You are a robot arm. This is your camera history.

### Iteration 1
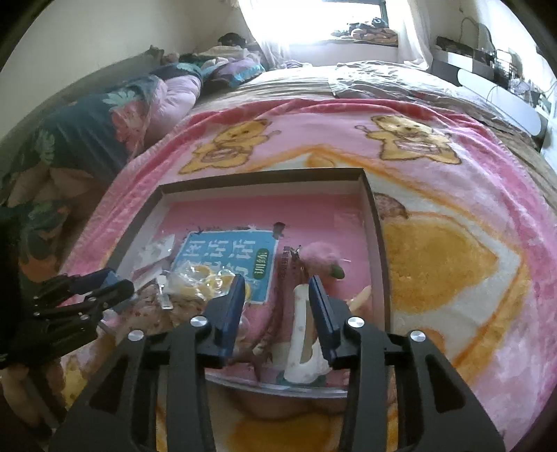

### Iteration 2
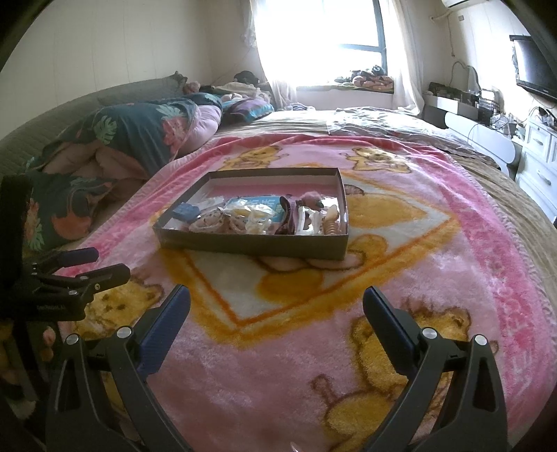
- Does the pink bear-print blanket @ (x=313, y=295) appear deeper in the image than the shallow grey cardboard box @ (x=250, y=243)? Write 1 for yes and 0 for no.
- 0
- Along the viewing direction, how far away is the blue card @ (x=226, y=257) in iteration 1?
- 8.7 inches.
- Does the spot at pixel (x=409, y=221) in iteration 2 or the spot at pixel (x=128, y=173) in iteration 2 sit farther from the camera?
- The spot at pixel (x=128, y=173) in iteration 2.
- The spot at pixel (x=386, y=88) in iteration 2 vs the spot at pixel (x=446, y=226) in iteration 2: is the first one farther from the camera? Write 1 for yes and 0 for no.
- 1
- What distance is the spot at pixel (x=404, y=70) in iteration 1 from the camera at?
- 34.4 inches.
